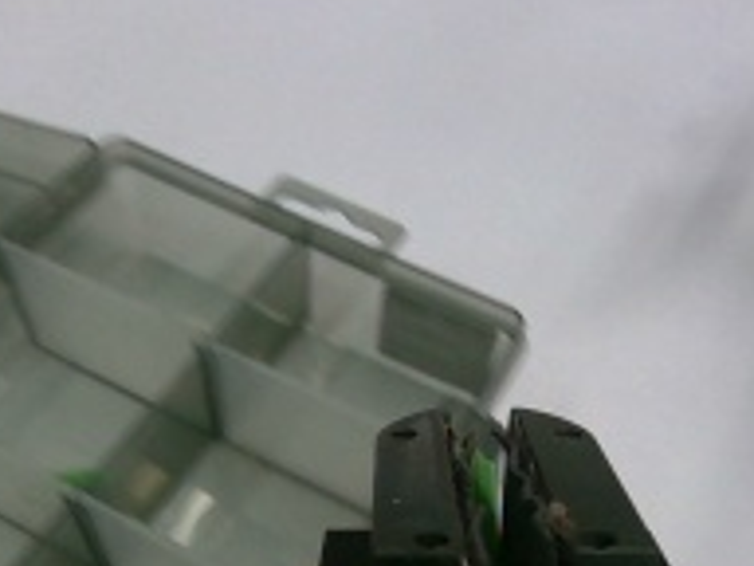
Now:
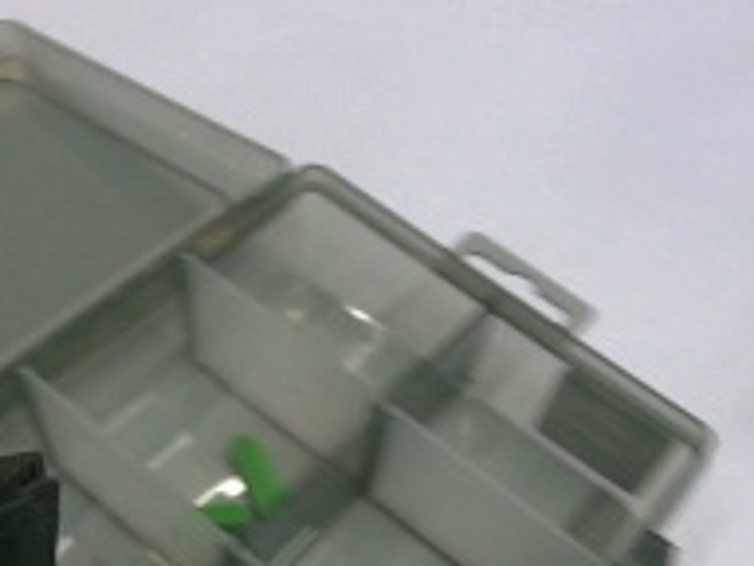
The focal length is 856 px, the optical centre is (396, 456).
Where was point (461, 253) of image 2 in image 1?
[271, 196]
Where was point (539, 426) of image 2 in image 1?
[380, 348]
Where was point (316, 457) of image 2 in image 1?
[169, 414]
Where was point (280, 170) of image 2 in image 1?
[86, 151]
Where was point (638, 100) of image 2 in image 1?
[445, 33]
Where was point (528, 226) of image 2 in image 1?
[351, 167]
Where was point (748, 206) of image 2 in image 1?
[562, 114]
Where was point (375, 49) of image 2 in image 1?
[182, 27]
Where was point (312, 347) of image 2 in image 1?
[131, 304]
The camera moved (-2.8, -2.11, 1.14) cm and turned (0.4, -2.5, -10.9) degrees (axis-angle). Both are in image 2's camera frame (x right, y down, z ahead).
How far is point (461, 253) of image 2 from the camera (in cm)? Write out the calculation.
Same point in image 1: (271, 196)
Lens distortion: small
Corrected for the turn = (271, 196) rotated by (-0.4, 2.5, 10.9) degrees = (359, 188)
Parallax in x = 359 - 461 = -102 px
Pixels from centre = 359 - 396 = -37 px
Depth = (focal length * move right - pixels from centre * move ahead) / parallax = (856 * (-2.8) - (-37) * 1.14) / (-102) = (-2396.8 - (-42.18)) / (-102) = -2354.62 / (-102) = 23.1 cm
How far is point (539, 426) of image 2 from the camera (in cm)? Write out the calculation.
Same point in image 1: (380, 348)
Lens distortion: small
Corrected for the turn = (380, 348) rotated by (-0.4, 2.5, 10.9) degrees = (437, 356)
Parallax in x = 437 - 539 = -102 px
Pixels from centre = 437 - 396 = 41 px
Depth = (focal length * move right - pixels from centre * move ahead) / parallax = (856 * (-2.8) - 41 * 1.14) / (-102) = (-2396.8 - 46.74) / (-102) = -2443.54 / (-102) = 24.0 cm
